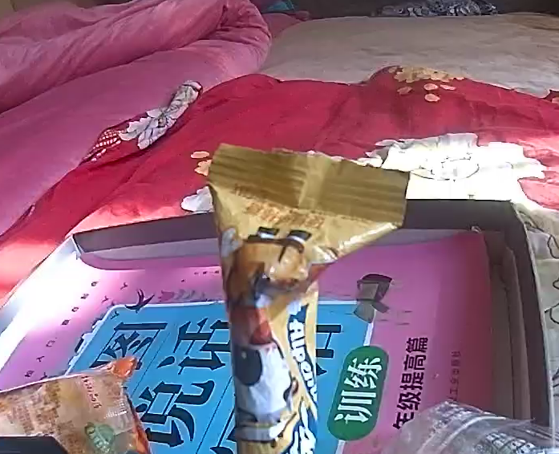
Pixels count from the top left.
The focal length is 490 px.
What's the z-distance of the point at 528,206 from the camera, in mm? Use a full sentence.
From the viewpoint of this photo, the point at 528,206 is 293 millimeters away.
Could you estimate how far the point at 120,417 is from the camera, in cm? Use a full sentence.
The range from the camera to the point at 120,417 is 18.2 centimeters.
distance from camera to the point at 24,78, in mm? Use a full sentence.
The distance from the camera to the point at 24,78 is 734 millimeters.
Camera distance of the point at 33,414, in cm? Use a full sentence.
Along the camera's viewing axis, the point at 33,414 is 17.0 centimeters out.
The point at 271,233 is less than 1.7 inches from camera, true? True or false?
False.
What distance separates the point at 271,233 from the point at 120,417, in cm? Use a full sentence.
The segment joining the point at 271,233 and the point at 120,417 has a length of 13.6 centimeters.
